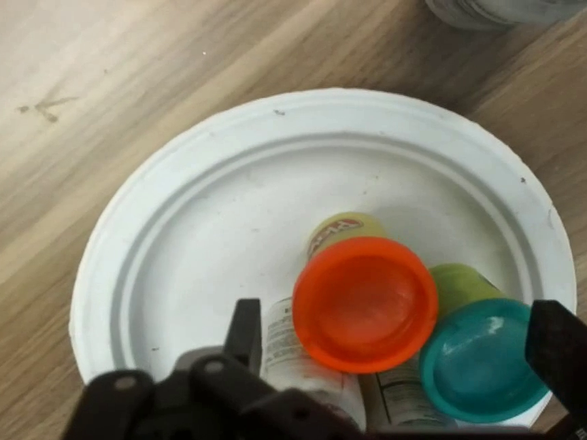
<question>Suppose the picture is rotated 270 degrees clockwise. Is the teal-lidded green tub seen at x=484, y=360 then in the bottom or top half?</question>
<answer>Top</answer>
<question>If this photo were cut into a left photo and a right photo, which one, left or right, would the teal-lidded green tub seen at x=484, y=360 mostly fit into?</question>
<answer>Right</answer>
